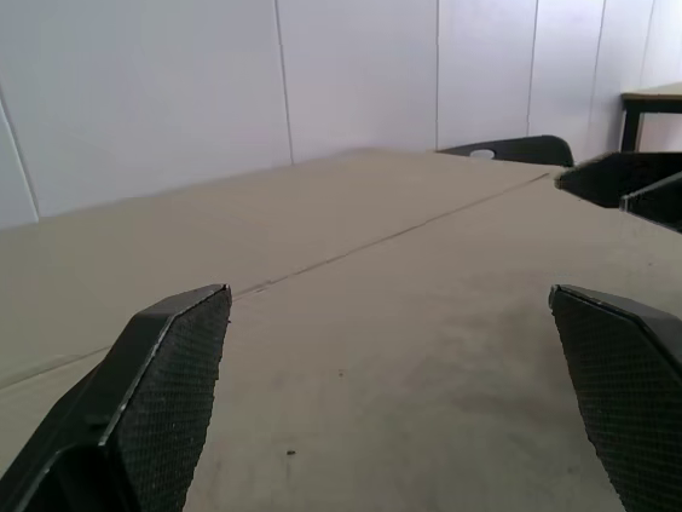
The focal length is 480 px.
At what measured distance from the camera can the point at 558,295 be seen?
105mm

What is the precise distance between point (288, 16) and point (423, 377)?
0.648 m

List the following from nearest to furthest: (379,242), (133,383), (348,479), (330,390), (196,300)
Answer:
1. (133,383)
2. (196,300)
3. (348,479)
4. (330,390)
5. (379,242)

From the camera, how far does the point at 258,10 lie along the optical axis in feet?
2.247

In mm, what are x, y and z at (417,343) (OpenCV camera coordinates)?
(44, 50, 270)

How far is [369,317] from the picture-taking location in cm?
30.1

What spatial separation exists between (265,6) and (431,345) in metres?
0.610

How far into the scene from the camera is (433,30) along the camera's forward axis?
2.878 ft

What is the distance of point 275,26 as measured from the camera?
27.88 inches

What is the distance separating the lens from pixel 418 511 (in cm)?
16.8

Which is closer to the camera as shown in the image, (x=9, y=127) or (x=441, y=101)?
(x=9, y=127)

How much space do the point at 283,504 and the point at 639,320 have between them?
0.147 metres

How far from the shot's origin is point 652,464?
0.224 feet

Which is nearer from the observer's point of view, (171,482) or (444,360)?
(171,482)

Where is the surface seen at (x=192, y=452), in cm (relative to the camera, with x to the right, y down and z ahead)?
(-2.5, 3.3, 8.0)

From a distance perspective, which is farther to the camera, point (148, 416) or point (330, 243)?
point (330, 243)

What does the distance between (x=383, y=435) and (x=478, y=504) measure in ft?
0.160

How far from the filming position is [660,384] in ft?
0.220

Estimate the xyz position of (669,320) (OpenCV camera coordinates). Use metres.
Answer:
(0.053, 0.010, 0.075)

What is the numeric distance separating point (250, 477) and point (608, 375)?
5.93 inches

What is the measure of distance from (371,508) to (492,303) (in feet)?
0.573

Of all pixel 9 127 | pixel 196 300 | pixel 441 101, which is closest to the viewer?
pixel 196 300

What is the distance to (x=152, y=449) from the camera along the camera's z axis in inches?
2.64
